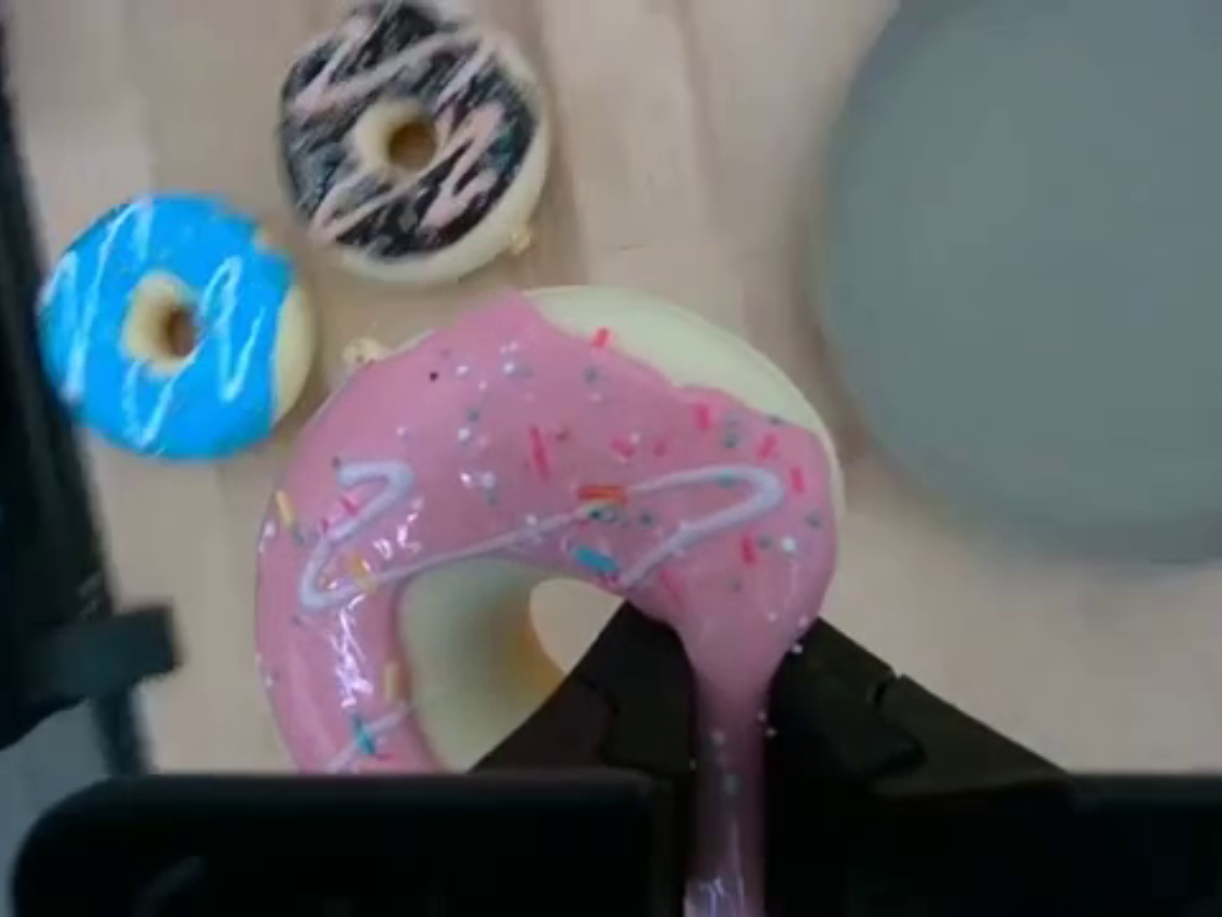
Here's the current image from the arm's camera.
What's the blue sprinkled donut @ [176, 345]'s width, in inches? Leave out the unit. 3.1
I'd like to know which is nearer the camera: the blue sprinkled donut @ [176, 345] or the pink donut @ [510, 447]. pink donut
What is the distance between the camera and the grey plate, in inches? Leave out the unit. 9.7
